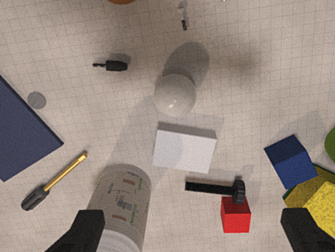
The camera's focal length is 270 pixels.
- How far away from the viewer does the ball at (x=174, y=95) sit?
- About 0.243 m
- How far away from the viewer does the bolt at (x=182, y=17) sit?
- About 0.248 m
- How far away from the viewer does the plug at (x=112, y=65) sit?
- About 0.266 m
- How far away from the viewer does the spot at pixel (x=62, y=124) sit?
- About 0.309 m
